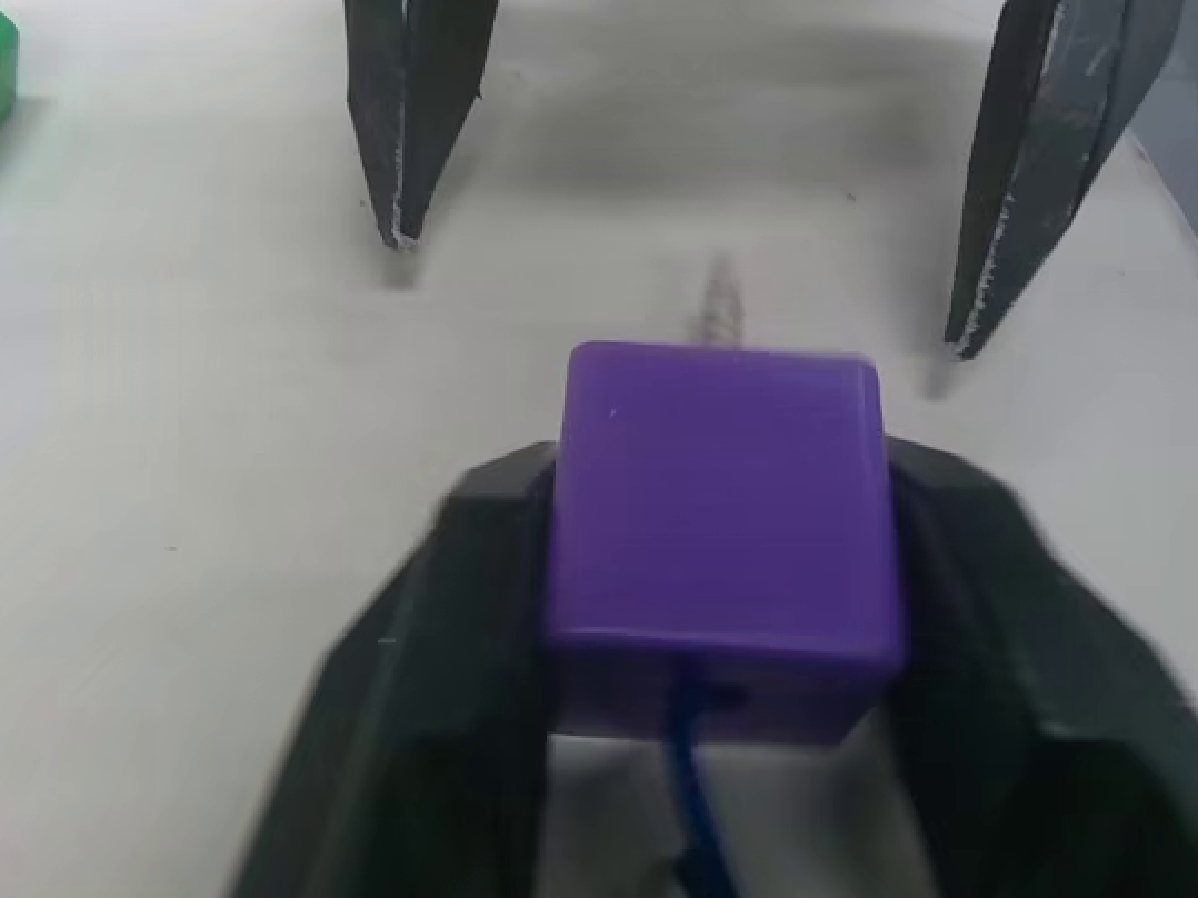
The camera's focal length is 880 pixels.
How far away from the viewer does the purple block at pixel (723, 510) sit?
75 millimeters

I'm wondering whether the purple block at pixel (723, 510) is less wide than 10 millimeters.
no

